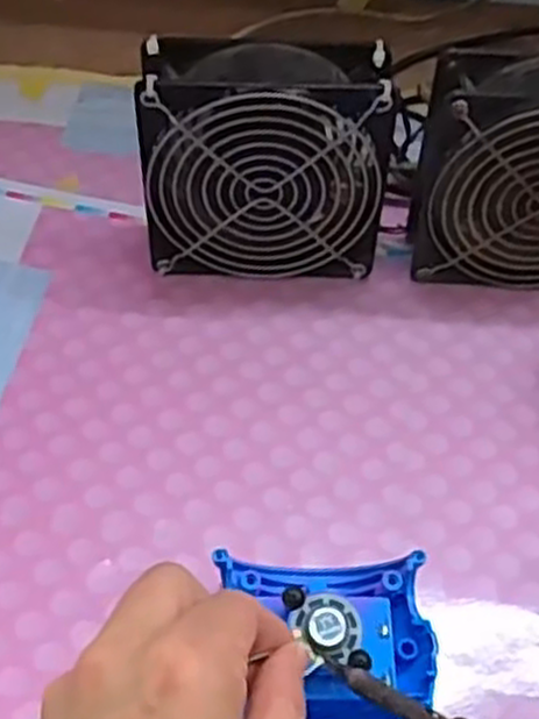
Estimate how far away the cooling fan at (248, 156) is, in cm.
46.0
